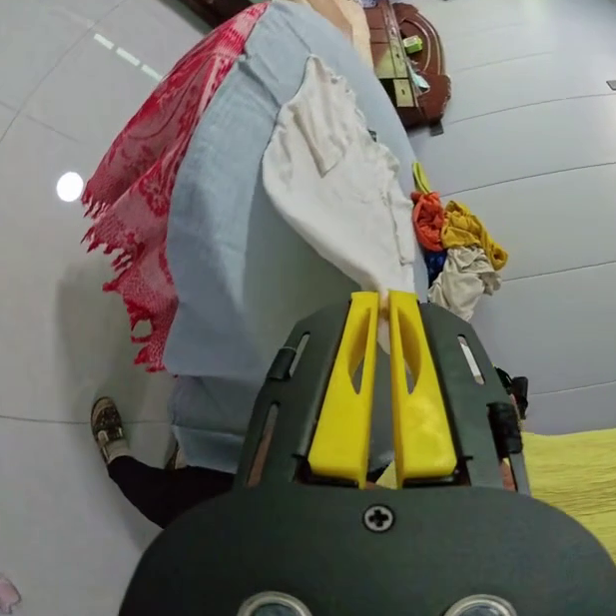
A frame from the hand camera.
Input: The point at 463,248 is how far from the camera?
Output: 132 centimeters
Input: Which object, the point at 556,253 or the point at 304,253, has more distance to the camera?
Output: the point at 556,253
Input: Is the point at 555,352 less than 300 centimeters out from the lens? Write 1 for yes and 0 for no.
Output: 1
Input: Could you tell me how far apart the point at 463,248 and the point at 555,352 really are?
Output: 98 centimeters
